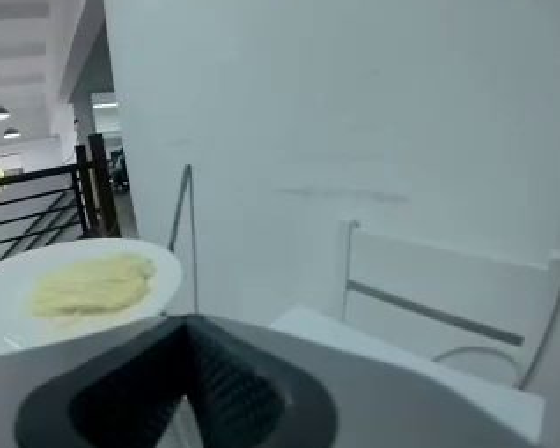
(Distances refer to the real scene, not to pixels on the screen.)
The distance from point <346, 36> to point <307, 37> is 8cm.
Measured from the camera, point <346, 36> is 40cm away.
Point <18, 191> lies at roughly 165cm from the camera.
